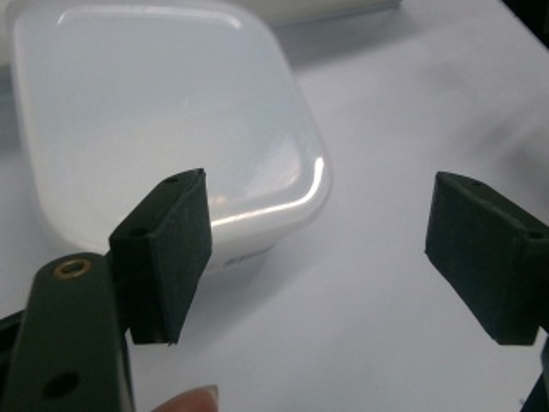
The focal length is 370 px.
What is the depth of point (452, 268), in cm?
9.6
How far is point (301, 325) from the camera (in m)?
0.194
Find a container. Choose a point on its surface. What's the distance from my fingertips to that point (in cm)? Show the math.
Where the fingertips would meet: pixel (311, 190), depth ≈ 10.8 cm
Container: pixel (163, 129), depth ≈ 14.2 cm
Ahead = object depth - fingertip depth = 14.2 - 10.8 = 3.4 cm
Right of the fingertips ≈ -5.5 cm
Down from the fingertips ≈ -2.5 cm
Straight-line distance = sqrt(ahead^2 + right^2 + down^2) = sqrt(3.4^2 + (-5.5)^2 + (-2.5)^2) = 6.9 cm
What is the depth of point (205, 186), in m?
0.100
